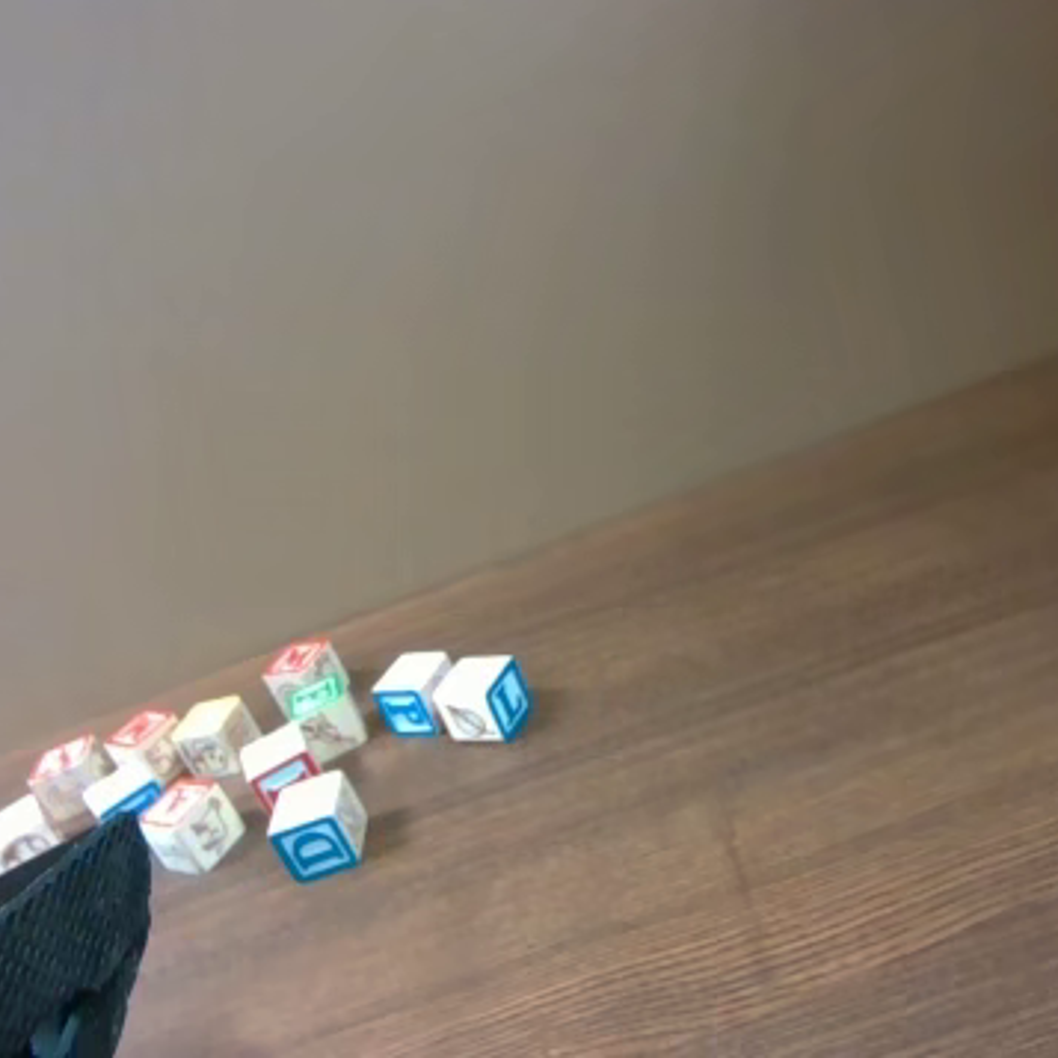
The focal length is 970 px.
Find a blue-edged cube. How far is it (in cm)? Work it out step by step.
Position in the image: (315, 831)
Edge pixels: (303, 784), (333, 874)
Apparent size = sqrt((333 - 303)^2 + (874 - 784)^2) = 95 px
Real size: about 4.0 cm
Distance from the camera = focal length * real size / apparent size = 970 * 4.0 / 95 = 40.8 cm
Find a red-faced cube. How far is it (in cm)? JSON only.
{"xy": [277, 760], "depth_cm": 45.0}
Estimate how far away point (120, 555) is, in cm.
60.0
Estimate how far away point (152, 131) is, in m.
0.521
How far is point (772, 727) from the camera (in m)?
0.404
